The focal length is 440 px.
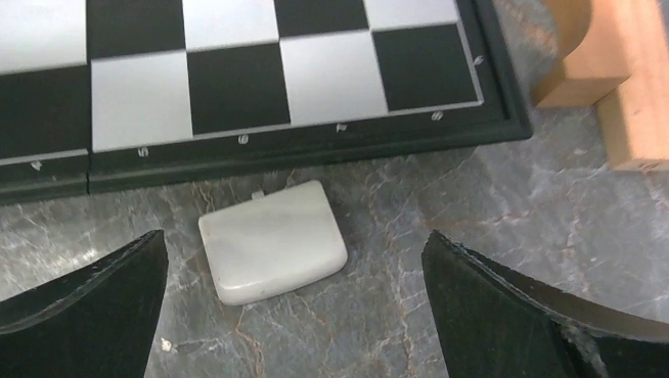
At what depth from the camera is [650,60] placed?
0.608ft

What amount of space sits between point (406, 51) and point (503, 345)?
0.376 feet

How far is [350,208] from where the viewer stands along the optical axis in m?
0.173

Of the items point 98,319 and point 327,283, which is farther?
point 327,283

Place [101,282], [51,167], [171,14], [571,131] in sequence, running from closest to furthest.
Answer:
1. [101,282]
2. [51,167]
3. [171,14]
4. [571,131]

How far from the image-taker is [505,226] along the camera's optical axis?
177mm

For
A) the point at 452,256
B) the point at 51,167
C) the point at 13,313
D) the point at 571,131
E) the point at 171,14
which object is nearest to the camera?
the point at 13,313

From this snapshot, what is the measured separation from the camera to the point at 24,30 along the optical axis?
6.23 inches

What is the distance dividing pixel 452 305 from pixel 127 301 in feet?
0.283

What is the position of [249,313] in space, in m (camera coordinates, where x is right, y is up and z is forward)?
(-0.031, -0.045, 0.159)

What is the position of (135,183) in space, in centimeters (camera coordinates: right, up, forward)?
(-7.0, 0.2, 15.0)

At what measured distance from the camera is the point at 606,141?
188 mm

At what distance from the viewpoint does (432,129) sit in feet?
0.533

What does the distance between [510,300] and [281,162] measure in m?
0.090

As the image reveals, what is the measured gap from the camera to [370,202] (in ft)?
0.571

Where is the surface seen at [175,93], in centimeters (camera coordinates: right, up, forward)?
(-5.8, 3.5, 15.7)

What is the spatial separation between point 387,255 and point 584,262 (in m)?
0.076

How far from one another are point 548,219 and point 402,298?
67 mm

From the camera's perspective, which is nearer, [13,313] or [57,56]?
[13,313]

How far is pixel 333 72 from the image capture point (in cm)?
16.5

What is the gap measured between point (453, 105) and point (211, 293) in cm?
11.3

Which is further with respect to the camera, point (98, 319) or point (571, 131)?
point (571, 131)

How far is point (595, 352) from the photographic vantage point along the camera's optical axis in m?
0.066
